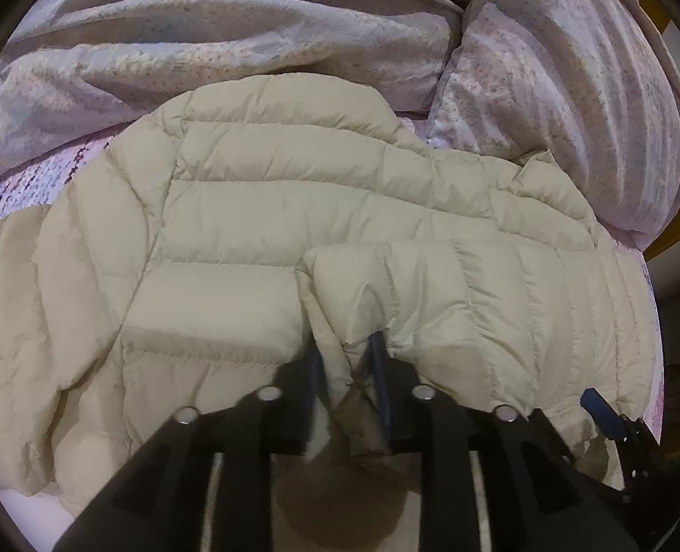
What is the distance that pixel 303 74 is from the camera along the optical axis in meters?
0.154

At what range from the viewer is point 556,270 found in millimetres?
142

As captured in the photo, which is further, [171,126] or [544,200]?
[544,200]

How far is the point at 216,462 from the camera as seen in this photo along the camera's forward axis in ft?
0.204

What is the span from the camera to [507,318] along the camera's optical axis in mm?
118

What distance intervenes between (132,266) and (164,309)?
30 millimetres

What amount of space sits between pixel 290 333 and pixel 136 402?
80 mm

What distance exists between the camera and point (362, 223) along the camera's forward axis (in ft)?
0.444

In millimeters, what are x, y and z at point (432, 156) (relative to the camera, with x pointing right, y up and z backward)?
(63, 82, -169)

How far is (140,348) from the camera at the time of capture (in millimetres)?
96

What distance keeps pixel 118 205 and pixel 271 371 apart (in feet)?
0.403

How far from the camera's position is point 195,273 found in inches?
4.45

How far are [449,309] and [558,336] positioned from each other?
8.3 cm

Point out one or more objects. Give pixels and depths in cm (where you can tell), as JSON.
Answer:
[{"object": "cream quilted puffer jacket", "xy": [267, 233], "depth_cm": 12.4}, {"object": "crumpled pale lilac duvet", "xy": [213, 50]}]

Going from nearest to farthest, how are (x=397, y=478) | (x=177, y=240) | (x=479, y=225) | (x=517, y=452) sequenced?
(x=517, y=452)
(x=397, y=478)
(x=177, y=240)
(x=479, y=225)

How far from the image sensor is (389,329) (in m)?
0.116

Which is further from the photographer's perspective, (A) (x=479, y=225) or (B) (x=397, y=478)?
(A) (x=479, y=225)

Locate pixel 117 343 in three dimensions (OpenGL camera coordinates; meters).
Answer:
(-0.103, -0.031, -0.094)
